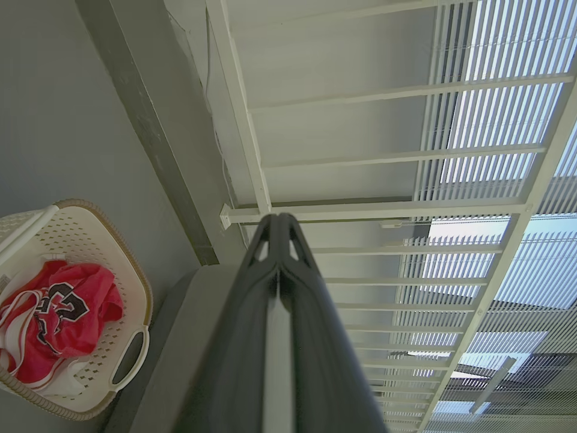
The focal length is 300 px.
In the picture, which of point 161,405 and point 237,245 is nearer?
point 161,405

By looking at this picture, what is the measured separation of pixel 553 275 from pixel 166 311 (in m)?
1.574

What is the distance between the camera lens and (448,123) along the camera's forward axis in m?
0.869

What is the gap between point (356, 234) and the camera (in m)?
1.319

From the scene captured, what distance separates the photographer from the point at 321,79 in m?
0.962

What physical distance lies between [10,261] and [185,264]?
53.4 centimetres

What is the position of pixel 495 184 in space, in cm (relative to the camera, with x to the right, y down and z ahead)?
(70.0, -10.9, 101.7)

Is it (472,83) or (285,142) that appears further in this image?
(285,142)

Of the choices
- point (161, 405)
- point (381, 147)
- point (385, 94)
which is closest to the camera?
point (161, 405)

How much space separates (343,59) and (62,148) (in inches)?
32.11

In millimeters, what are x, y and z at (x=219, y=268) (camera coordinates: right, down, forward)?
(-193, 144, 801)

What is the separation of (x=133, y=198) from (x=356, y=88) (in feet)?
2.535

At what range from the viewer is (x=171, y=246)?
848 mm

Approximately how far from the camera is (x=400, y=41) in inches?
34.37

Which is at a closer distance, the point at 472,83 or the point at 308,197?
the point at 472,83

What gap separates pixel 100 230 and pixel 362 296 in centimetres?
118.2

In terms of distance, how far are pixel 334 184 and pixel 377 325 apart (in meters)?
0.760

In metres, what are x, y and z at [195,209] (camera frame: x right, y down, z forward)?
(-0.284, -0.021, 0.867)

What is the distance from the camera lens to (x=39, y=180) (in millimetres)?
449

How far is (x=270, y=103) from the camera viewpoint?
78.9cm

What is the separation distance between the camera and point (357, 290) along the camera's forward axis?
4.432ft

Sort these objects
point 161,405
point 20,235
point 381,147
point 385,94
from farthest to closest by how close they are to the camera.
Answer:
point 381,147 → point 385,94 → point 161,405 → point 20,235

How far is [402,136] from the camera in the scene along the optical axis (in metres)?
1.069
